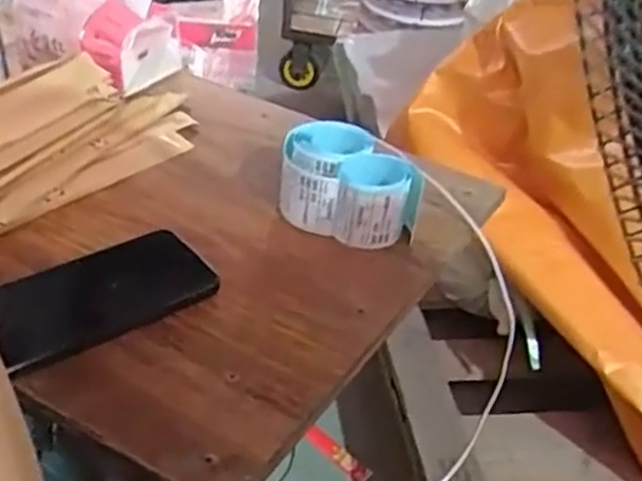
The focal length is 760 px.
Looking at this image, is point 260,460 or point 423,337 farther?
point 423,337

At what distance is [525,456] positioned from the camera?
1089 mm

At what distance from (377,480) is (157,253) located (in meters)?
0.769

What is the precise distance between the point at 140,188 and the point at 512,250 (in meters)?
0.618

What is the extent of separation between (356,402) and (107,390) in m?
0.841

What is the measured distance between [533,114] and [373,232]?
2.110 feet

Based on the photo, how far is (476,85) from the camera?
120.8cm

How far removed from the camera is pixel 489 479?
40.70 inches

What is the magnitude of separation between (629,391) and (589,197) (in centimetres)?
29.1

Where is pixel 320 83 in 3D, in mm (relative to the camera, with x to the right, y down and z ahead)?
(-2, -480, 2343)

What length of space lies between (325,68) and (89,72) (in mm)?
1705

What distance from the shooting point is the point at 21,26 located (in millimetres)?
769

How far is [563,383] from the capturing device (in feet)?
3.915

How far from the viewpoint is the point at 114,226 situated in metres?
0.589

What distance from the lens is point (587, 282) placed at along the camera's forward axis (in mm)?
1068

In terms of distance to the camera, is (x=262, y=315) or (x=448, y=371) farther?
(x=448, y=371)

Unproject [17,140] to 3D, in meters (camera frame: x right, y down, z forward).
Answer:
(-0.247, -0.081, 0.618)

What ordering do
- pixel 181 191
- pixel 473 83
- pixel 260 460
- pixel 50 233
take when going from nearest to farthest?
pixel 260 460 → pixel 50 233 → pixel 181 191 → pixel 473 83

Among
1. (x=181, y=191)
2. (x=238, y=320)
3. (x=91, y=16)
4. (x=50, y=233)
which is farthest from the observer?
(x=91, y=16)

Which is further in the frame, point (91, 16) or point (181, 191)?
point (91, 16)

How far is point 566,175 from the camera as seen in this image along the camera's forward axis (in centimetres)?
112.8

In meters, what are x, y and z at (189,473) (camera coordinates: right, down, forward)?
(-0.071, 0.125, 0.399)

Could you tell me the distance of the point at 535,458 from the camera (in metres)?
1.088
